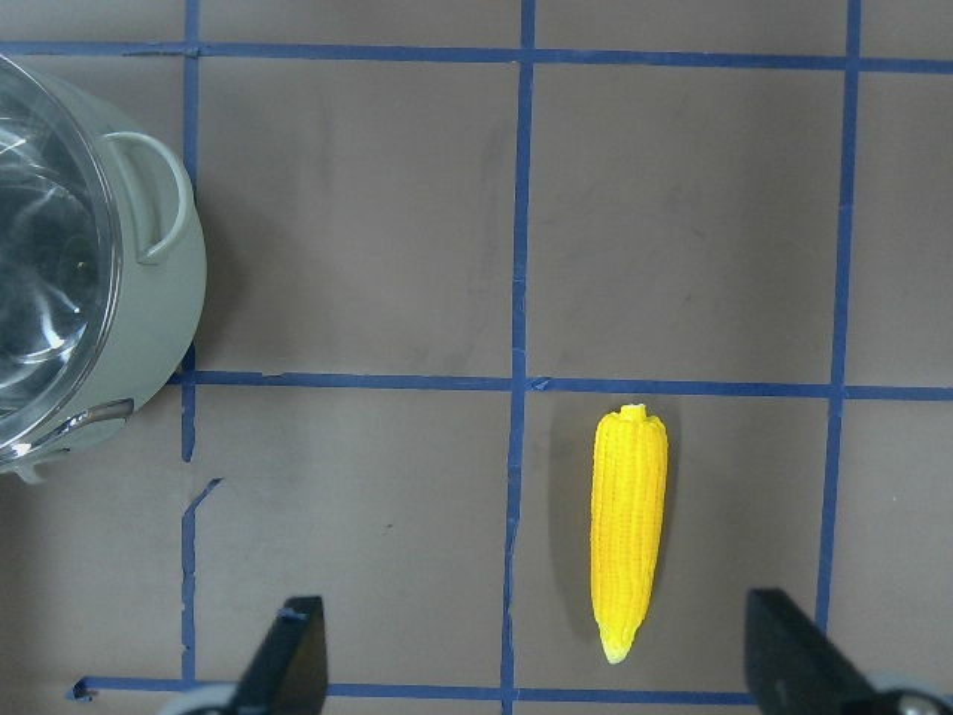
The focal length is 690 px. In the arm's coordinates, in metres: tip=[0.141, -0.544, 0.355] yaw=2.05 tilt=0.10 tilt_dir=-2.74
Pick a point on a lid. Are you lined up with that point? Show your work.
Lid: pixel (57, 215)
Spot straight below the gripper: (497, 437)
Gap right in the picture ≈ -0.286 m
Gap up in the picture ≈ 0.159 m
Picture right, in the arm's axes = (cos(yaw), sin(yaw)) = (cos(2.05), sin(2.05)) = (-0.461, 0.887)
Picture up, in the arm's axes = (-sin(yaw), cos(yaw)) = (-0.887, -0.461)
Move = gap right * picture right + gap up * picture up = -0.286 * (-0.461, 0.887) + 0.159 * (-0.887, -0.461) = (-0.009, -0.327) m
New position = tip + move = (0.141, -0.544) + (-0.009, -0.327) = (0.132, -0.871) m
Distance to move = sqrt((-0.009)^2 + (-0.327)^2) = 0.327 m
Lined up (within 0.02 m)? 0.327 >= 0.02, so no
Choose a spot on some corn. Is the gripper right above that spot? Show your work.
Corn: pixel (630, 455)
Spot straight below the gripper: (497, 437)
Gap right in the picture ≈ 0.089 m
Gap up in the picture ≈ -0.009 m
Picture right, in the arm's axes = (cos(yaw), sin(yaw)) = (cos(2.05), sin(2.05)) = (-0.461, 0.887)
Picture up, in the arm's axes = (-sin(yaw), cos(yaw)) = (-0.887, -0.461)
Move = gap right * picture right + gap up * picture up = 0.089 * (-0.461, 0.887) + (-0.009) * (-0.887, -0.461) = (-0.033, 0.083) m
New position = tip + move = (0.141, -0.544) + (-0.033, 0.083) = (0.108, -0.461) m
Distance to move = sqrt((-0.033)^2 + 0.083^2) = 0.089 m
Lined up (within 0.02 m)? 0.089 >= 0.02, so no
